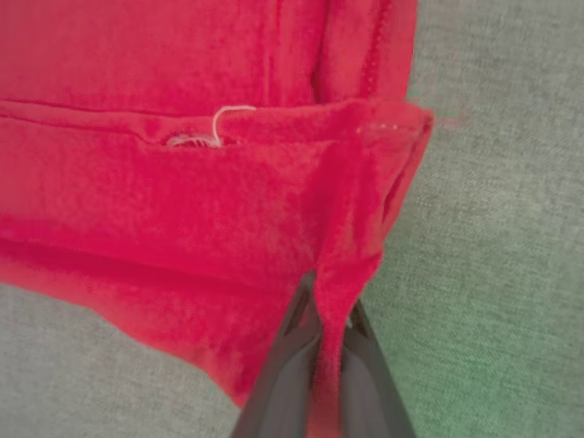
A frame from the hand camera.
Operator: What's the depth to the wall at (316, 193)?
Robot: I don't see a wall.
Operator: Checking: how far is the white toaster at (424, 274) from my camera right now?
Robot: I'd need a view that shows the white toaster, and this one doesn't.
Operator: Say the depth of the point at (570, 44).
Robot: 9.4 cm
